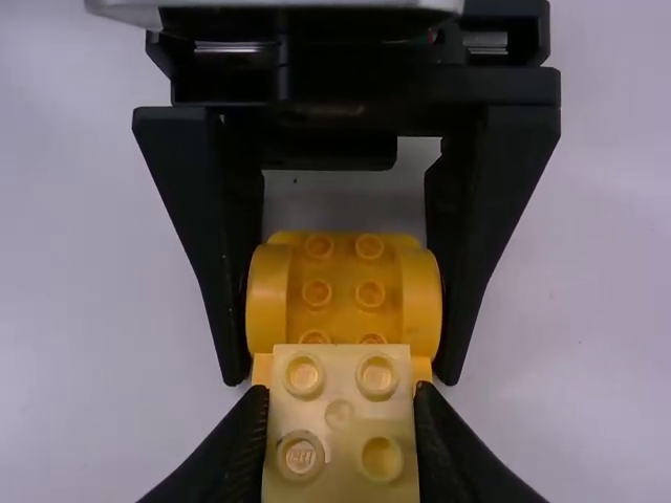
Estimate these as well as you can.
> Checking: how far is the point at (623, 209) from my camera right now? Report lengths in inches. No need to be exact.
7 in
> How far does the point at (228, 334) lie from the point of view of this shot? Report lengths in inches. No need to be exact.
5 in
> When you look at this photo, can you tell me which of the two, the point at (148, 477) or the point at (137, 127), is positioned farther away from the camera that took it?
The point at (148, 477)
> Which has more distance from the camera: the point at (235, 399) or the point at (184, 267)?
The point at (184, 267)
